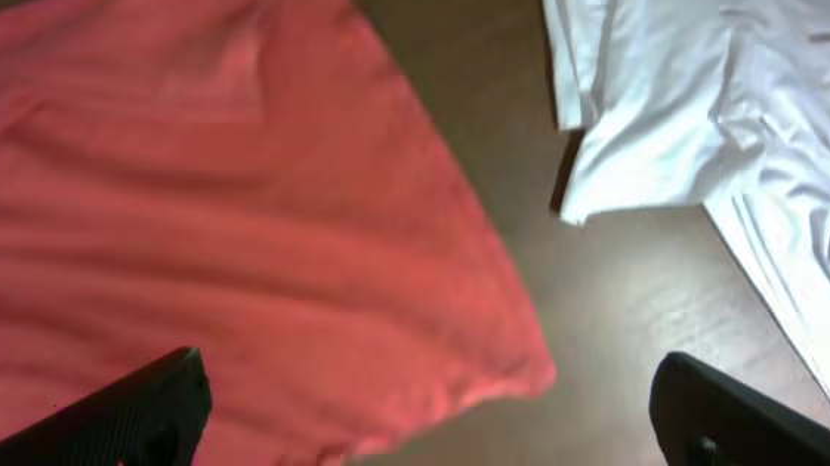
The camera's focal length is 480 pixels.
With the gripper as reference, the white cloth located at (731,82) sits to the right.
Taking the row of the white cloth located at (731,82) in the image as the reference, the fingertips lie below it.
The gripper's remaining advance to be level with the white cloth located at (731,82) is 10.9 inches.
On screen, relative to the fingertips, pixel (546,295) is higher.
